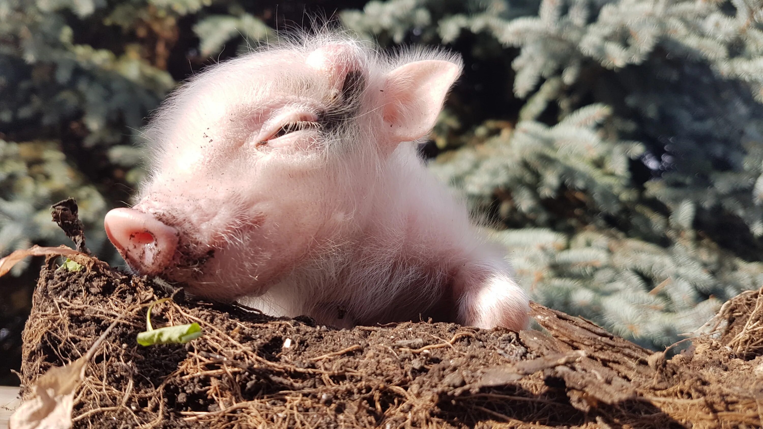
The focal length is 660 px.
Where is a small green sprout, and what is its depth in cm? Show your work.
Location: (167, 331)
Opposite edges: (138, 334), (201, 333)
Size in the image = sqrt((201 - 138)^2 + (334 - 333)^2) = 63 px
Actual size ≈ 2.8 cm
Depth = focal length * actual size / size in the image = 660 * 2.8 / 63 = 29.3 cm
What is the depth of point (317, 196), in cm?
40.3
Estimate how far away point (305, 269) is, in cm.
41.6
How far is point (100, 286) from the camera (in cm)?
33.1
